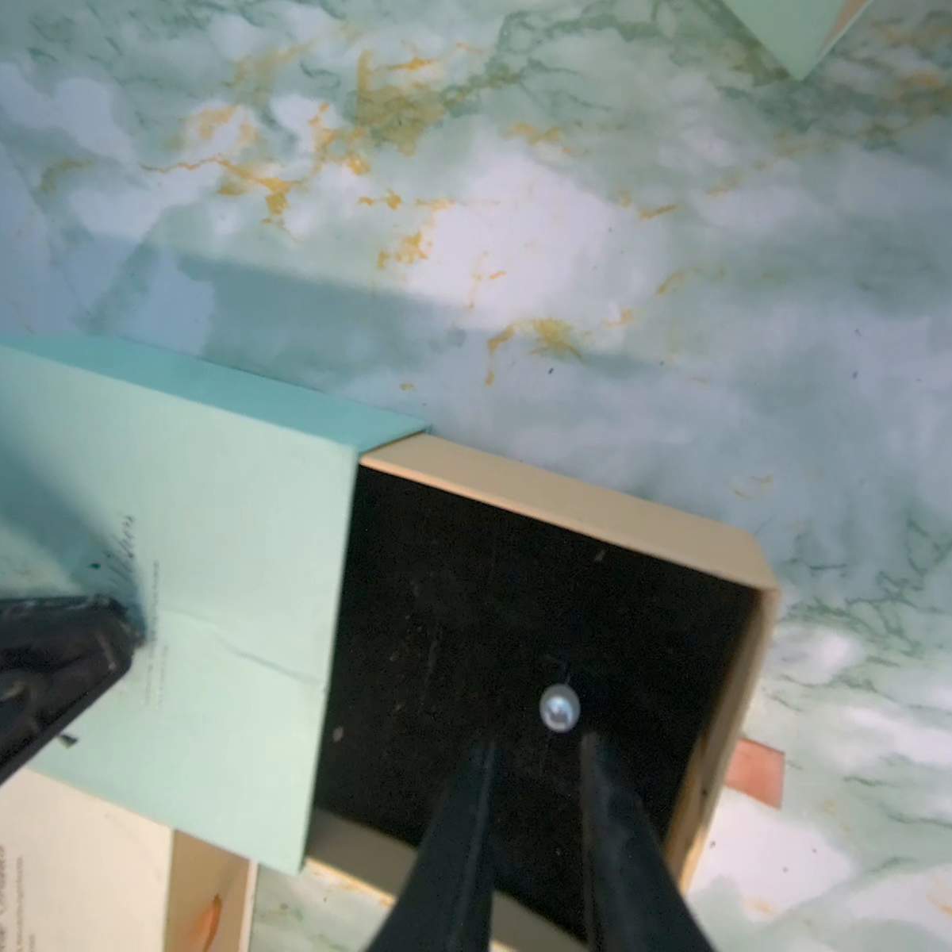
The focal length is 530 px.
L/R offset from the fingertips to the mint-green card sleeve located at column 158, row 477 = left: 75 millimeters
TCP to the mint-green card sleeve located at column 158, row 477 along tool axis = 32 millimeters
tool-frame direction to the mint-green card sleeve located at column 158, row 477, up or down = up
